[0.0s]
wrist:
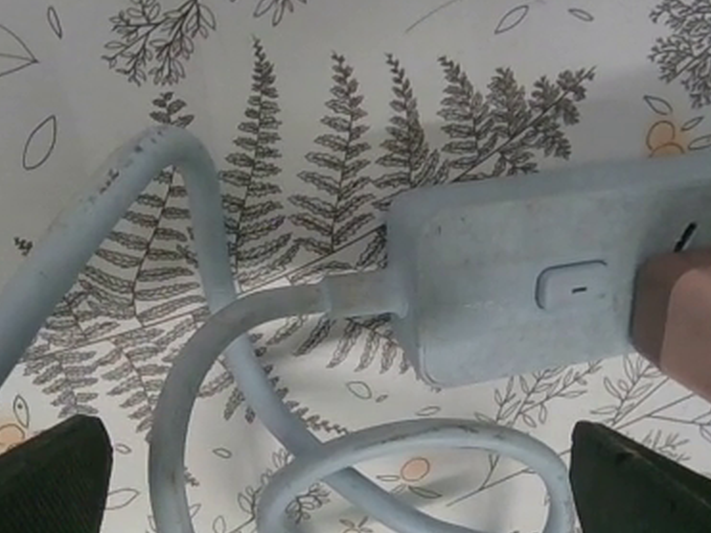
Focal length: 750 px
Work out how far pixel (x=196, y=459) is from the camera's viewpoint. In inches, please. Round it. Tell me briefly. Close to 8 in.
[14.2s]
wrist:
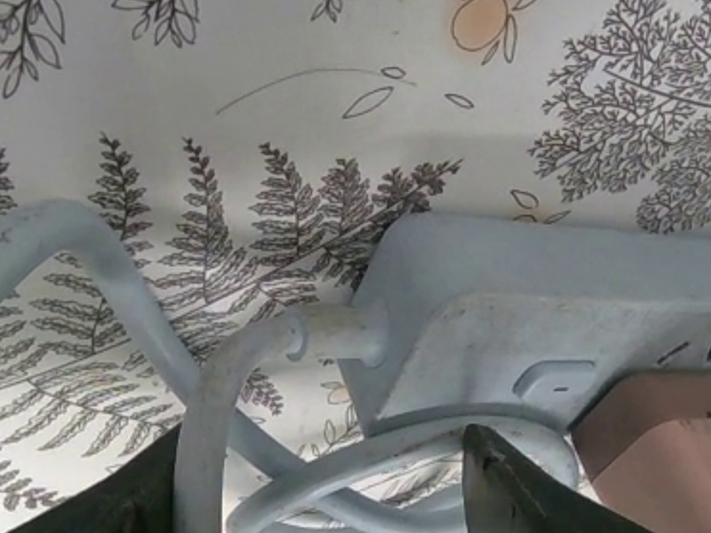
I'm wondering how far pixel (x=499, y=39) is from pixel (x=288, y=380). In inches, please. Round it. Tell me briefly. 3 in
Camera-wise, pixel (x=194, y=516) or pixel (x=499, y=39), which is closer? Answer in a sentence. That's pixel (x=194, y=516).
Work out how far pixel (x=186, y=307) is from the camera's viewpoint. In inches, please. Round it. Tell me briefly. About 6 in from the camera.
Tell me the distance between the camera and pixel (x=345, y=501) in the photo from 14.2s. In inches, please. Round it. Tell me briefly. Roughly 6 in.
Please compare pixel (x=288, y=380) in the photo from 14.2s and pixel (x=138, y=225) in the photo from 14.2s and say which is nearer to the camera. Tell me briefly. Going with pixel (x=138, y=225) in the photo from 14.2s.
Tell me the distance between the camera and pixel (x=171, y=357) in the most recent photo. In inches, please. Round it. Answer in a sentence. The depth is 6 in.
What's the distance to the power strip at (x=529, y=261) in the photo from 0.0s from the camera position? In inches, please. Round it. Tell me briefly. Approximately 7 in.
